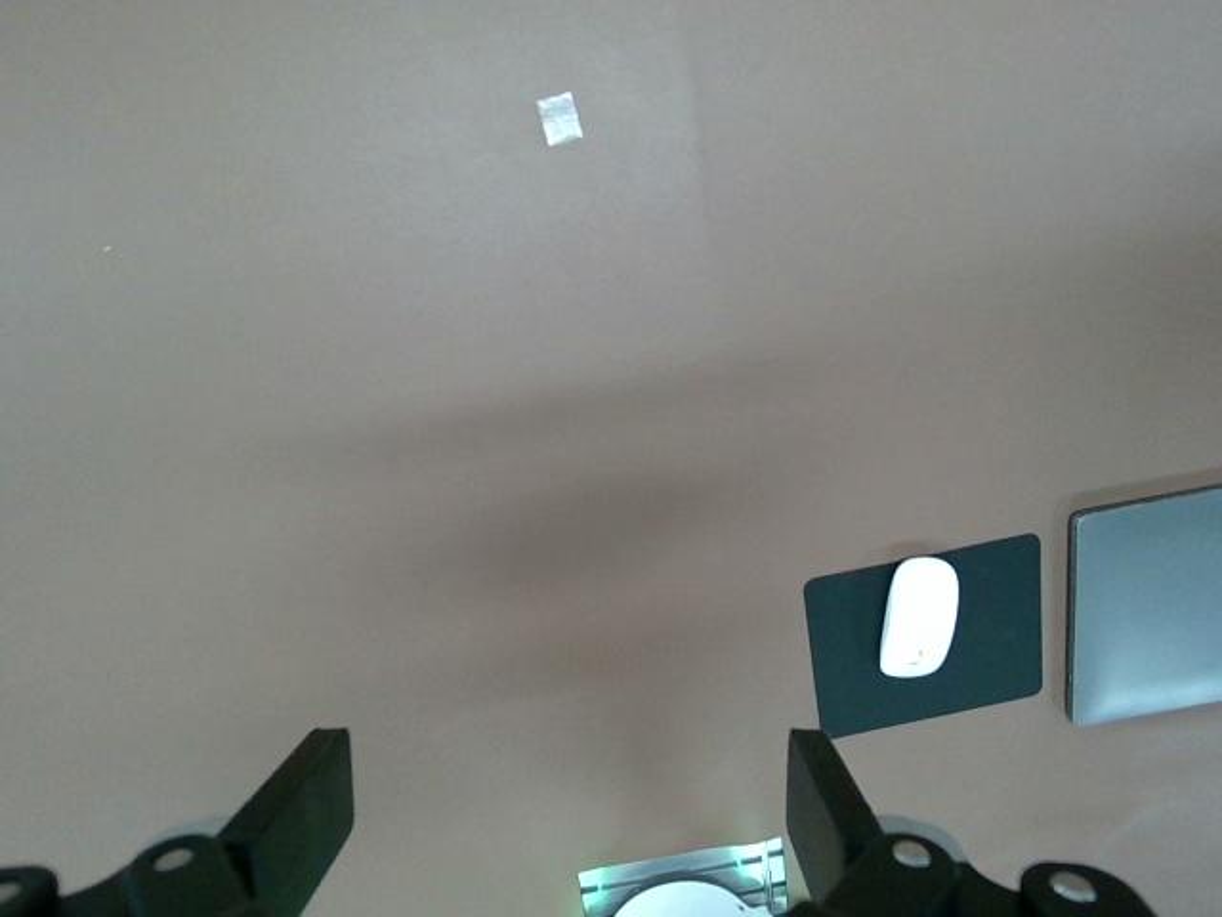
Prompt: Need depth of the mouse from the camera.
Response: 61.7 centimetres

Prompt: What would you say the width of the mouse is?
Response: 6.2 centimetres

